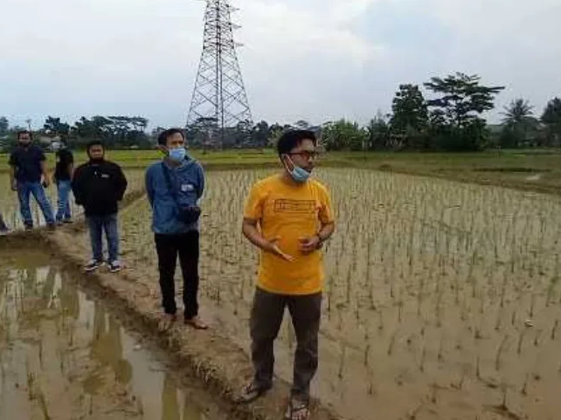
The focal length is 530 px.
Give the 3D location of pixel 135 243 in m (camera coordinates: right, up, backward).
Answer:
(-2.12, -0.48, -7.77)

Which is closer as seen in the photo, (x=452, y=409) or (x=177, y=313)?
(x=452, y=409)

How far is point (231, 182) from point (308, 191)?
1313cm

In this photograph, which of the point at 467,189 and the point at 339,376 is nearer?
the point at 339,376

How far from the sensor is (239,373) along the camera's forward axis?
3.53 meters

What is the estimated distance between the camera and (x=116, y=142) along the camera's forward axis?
143ft

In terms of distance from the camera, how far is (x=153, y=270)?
626 cm

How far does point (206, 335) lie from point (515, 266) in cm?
402

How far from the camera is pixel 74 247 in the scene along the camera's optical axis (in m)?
7.14

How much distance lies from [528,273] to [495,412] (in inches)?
131

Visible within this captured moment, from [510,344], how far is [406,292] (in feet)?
4.54

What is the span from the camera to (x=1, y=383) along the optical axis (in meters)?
3.57

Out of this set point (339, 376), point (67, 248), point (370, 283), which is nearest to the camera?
point (339, 376)

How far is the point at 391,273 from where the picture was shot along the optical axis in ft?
20.0

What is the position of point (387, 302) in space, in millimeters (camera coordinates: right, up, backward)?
(1021, -883, -5119)

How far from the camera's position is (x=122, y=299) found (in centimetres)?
507

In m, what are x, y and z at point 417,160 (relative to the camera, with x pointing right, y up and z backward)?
(7.17, 2.61, -28.07)

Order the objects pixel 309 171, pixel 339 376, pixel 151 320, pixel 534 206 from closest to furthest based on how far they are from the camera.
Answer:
pixel 309 171, pixel 339 376, pixel 151 320, pixel 534 206

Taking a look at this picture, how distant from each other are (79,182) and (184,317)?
2.22 metres

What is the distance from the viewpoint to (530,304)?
200 inches

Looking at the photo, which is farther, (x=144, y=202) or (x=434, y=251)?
(x=144, y=202)

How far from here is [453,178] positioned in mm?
17827

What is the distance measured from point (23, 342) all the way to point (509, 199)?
36.2 ft
